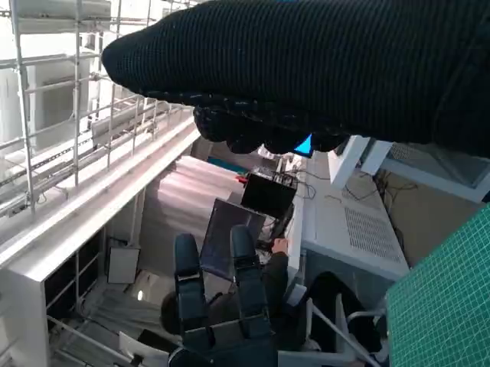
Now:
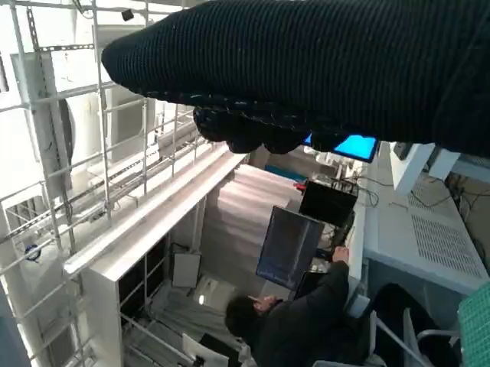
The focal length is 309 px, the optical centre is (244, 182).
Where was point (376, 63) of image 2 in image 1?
on the gripper
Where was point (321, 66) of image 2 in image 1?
on the gripper
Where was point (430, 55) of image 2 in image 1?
on the gripper
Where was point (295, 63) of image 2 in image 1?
on the gripper
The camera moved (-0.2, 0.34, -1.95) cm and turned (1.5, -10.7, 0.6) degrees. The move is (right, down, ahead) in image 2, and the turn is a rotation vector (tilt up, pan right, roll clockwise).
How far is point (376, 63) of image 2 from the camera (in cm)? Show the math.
Match in image 1: it moves with the camera, so can't triangulate
Depth ≈ 6.0 cm
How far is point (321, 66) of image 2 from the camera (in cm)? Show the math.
Match in image 1: it moves with the camera, so can't triangulate
Depth ≈ 6.4 cm
